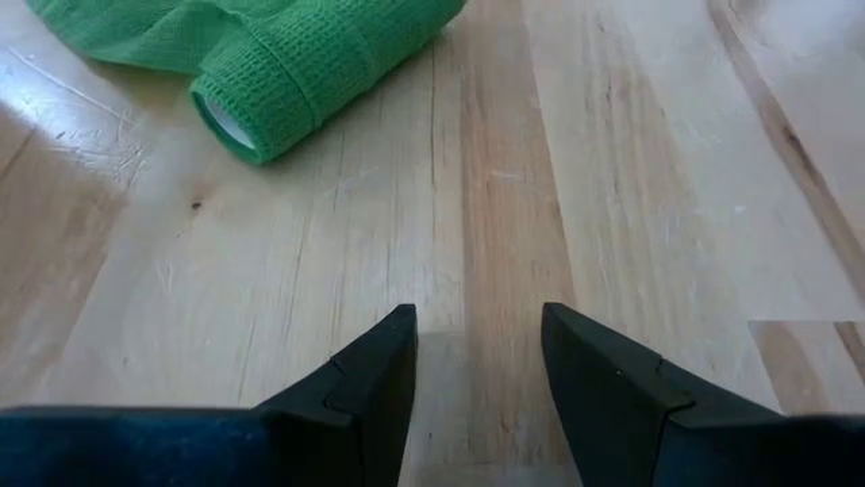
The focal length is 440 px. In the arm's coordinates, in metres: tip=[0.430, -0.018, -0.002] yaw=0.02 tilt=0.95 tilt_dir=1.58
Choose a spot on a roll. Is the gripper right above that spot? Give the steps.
Roll: at (318, 68)
Where the gripper would land: (474, 332)
Error right in the image ≈ -0.046 m
Error up in the image ≈ 0.074 m
Image right, in the arm's axes = (cos(yaw), sin(yaw)) = (cos(0.02), sin(0.02)) = (1.000, 0.020)
Image up, in the arm's axes = (-sin(yaw), cos(yaw)) = (-0.020, 1.000)
Move = error right · image right + error up · image up = -0.046 · (1.000, 0.020) + 0.074 · (-0.020, 1.000) = (-0.047, 0.073) m
New position = tip + move = (0.430, -0.018) + (-0.047, 0.073) = (0.383, 0.055) m
Distance to move = √((-0.047)² + 0.073²) = 0.087 m
Lined up (within 0.02 m)? 0.087 ≥ 0.02, so no
